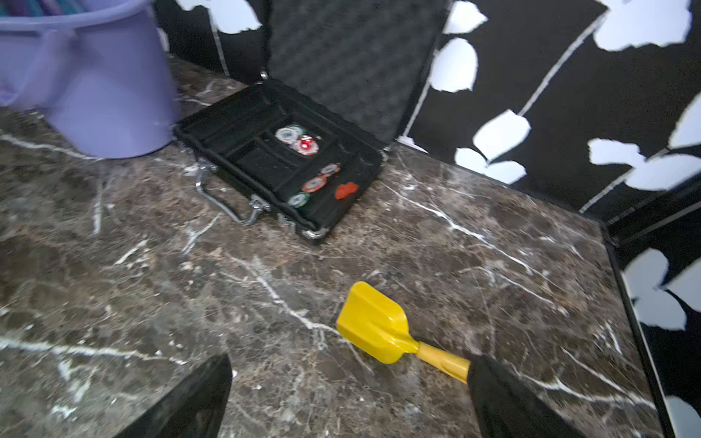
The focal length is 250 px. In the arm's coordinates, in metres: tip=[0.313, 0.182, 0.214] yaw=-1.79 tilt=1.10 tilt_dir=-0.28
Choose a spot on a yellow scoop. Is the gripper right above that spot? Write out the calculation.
Yellow scoop: pixel (374, 322)
Going straight down, the gripper lands at: (322, 399)
Error right in the image ≈ 0.055 m
Error up in the image ≈ 0.072 m
Image right, in the arm's axes = (cos(yaw), sin(yaw)) = (cos(-1.79), sin(-1.79)) = (-0.217, -0.976)
Image up, in the arm's axes = (-sin(yaw), cos(yaw)) = (0.976, -0.217)
Move = error right · image right + error up · image up = 0.055 · (-0.217, -0.976) + 0.072 · (0.976, -0.217) = (0.058, -0.069) m
Target = tip + move = (0.313, 0.182) + (0.058, -0.069) = (0.371, 0.113) m
Length of the move = √(0.058² + (-0.069)²) = 0.090 m
Lined up (within 0.02 m)? 0.090 ≥ 0.02, so no
